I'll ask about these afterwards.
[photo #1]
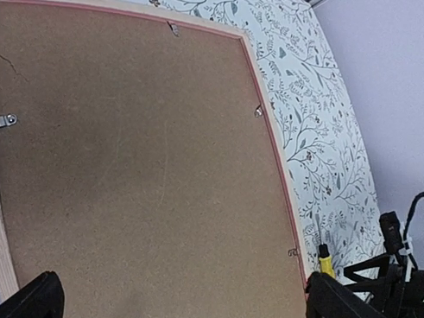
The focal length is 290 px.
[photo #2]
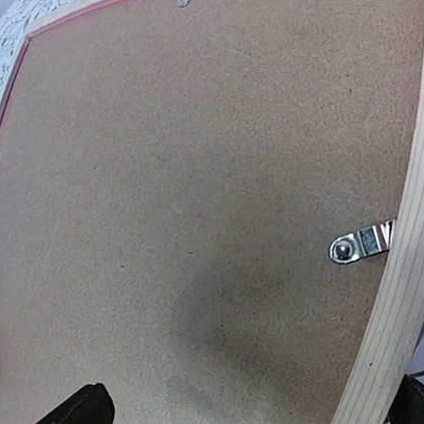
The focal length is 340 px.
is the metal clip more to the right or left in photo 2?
Right
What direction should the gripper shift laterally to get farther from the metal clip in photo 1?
Right
